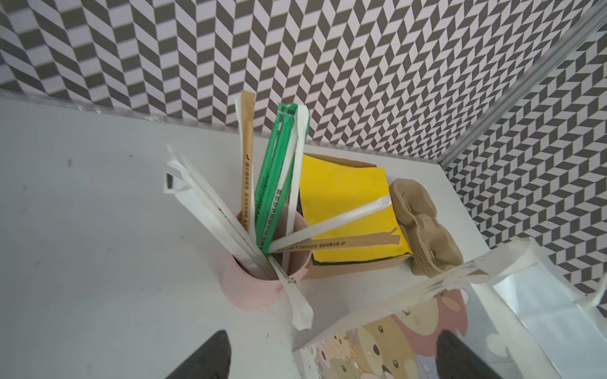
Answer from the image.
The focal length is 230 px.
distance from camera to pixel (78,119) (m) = 0.404
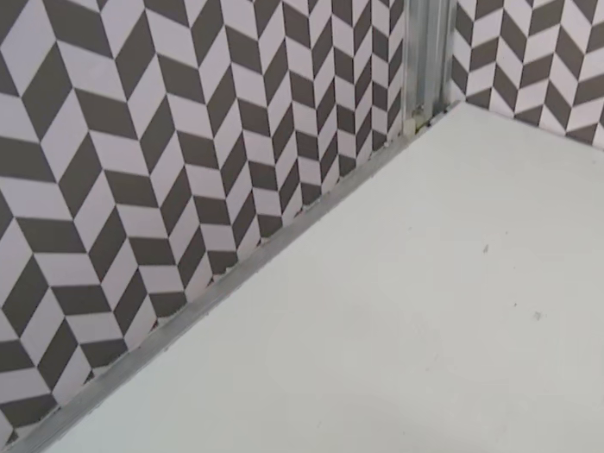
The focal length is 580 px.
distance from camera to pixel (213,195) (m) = 0.397
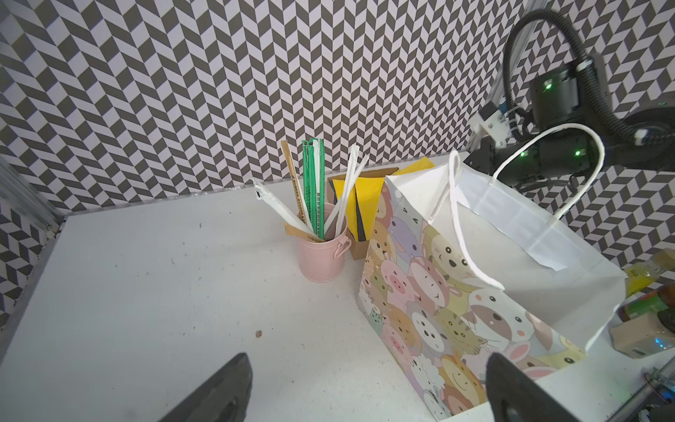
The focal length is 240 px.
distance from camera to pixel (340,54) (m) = 0.528
